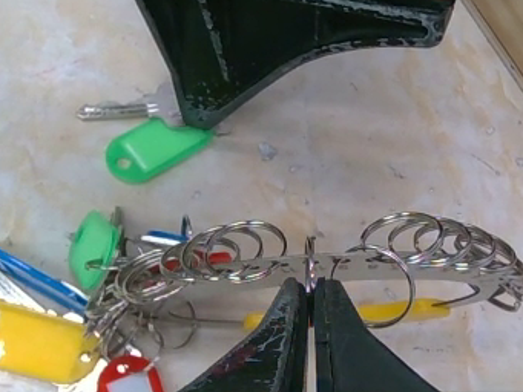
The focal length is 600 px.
Considering only the image's vertical axis, to reach the yellow-tagged key at (0, 336), which way does the green tag at (154, 146) need to move?
Answer: down
Compared to the red tag at (126, 382), which way vertically is the green tag at (154, 146) in the image, down or up?
Answer: up
width of the green tag at (154, 146) more than 10 mm? Return a boolean.
Answer: true
In comparison with the red tag at (126, 382), is the yellow-tagged key at (0, 336) positioned left or right in the photo?
Answer: left
in the frame, does the green tag at (154, 146) sit left or right of the yellow-tagged key at (0, 336)?
Answer: right
